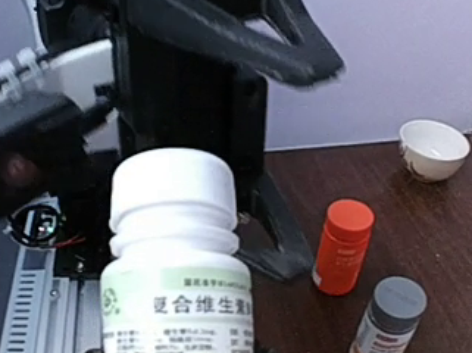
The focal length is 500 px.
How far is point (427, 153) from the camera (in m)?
0.720
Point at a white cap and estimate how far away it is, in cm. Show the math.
Pixel: (158, 177)
Opposite edges: (112, 190), (234, 189)
Apparent size = sqrt((234 - 112)**2 + (190 - 189)**2) = 122 px
Real size ~ 2.4 cm
Depth = focal length * real size / apparent size = 500 * 2.4 / 122 = 9.8 cm
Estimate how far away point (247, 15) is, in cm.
18.6
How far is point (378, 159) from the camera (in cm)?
77.1
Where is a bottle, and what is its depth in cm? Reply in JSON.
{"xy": [177, 327], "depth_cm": 7.5}
